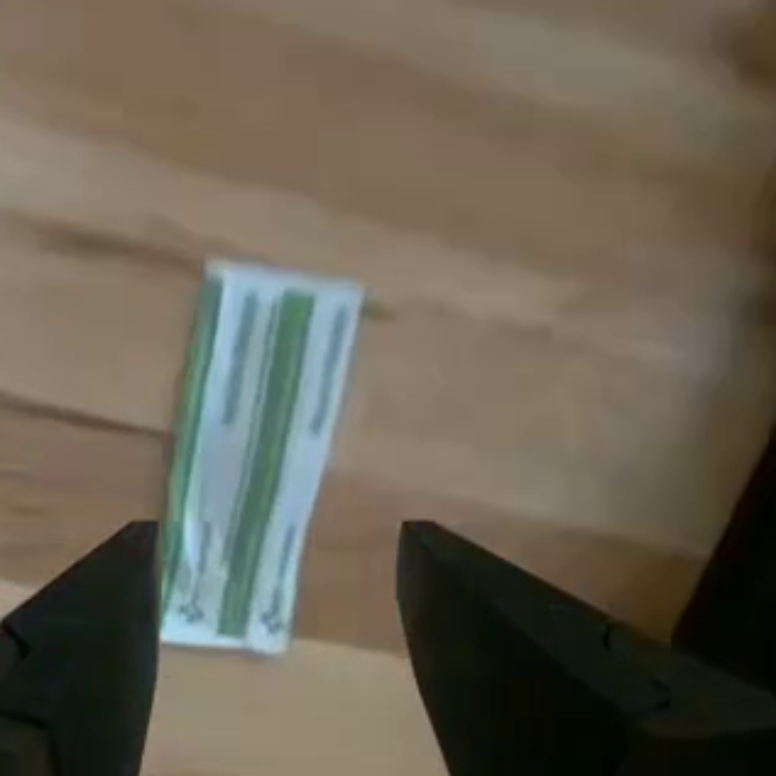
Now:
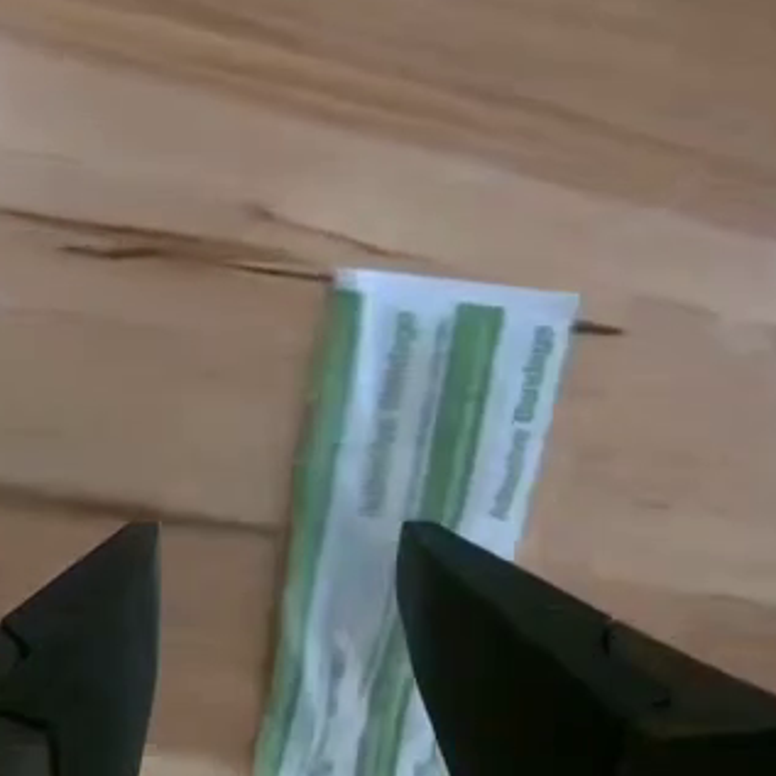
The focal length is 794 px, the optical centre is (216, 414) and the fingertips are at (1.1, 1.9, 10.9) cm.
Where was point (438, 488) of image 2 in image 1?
[273, 411]
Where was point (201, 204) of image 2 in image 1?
[120, 217]
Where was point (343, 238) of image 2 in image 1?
[209, 241]
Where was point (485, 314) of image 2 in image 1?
[303, 296]
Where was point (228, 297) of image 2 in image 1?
[134, 277]
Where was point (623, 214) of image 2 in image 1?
[392, 237]
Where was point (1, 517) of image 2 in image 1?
out of view
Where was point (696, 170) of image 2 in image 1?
[439, 213]
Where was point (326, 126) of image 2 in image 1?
[208, 175]
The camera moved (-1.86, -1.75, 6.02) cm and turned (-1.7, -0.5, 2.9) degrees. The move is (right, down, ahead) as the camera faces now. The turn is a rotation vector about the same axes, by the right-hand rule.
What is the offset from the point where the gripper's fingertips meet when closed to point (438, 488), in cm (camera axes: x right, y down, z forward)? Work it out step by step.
In image 1: (273, 411)
Lens distortion: small
With the camera's turn undone = (273, 411) rotated by (1.7, 0.5, -2.9) degrees = (279, 384)
Parallax in x = 279 − 438 = -159 px
Pixels from centre = 279 − 216 = 63 px
Depth = (focal length × move right − pixels from centre × move ahead) ÷ parallax = (794 × (-1.86) − 63 × 6.02) ÷ (-159) = (-1476.84 − 379.26) ÷ (-159) = -1856.1 ÷ (-159) = 11.7 cm
Right of the camera = (x − centre x) × depth ÷ focal length = (438 − 216) × 11.7 ÷ 794 = 3.3 cm
Down from the camera = (y − centre y) × depth ÷ focal length = (488 − 414) × 11.7 ÷ 794 = 1.1 cm
Offset = (right, down, depth) − fingertips = (3.3, 1.1, 11.7) − (1.1, 1.9, 10.9) = (2.2, -0.8, 0.8) cm
Is that point where the fingertips would close? maybe
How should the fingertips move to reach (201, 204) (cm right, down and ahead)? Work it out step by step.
In image 1: (120, 217)
Lens distortion: small
With the camera's turn undone = (120, 217) rotated by (1.7, 0.5, -2.9) degrees = (116, 197)
Parallax in x = 116 − 201 = -85 px
Pixels from centre = 116 − 216 = -100 px
Depth = (focal length × move right − pixels from centre × move ahead) ÷ parallax = (794 × (-1.86) − (-100) × 6.02) ÷ (-85) = (-1476.84 − (-602)) ÷ (-85) = -874.84 ÷ (-85) = 10.3 cm
Right of the camera = (x − centre x) × depth ÷ focal length = (201 − 216) × 10.3 ÷ 794 = -0.2 cm
Down from the camera = (y − centre y) × depth ÷ focal length = (204 − 414) × 10.3 ÷ 794 = -2.7 cm
Offset = (right, down, depth) − fingertips = (-0.2, -2.7, 10.3) − (1.1, 1.9, 10.9) = (-1.3, -4.6, -0.6) cm
Is that point where the fingertips would close? no
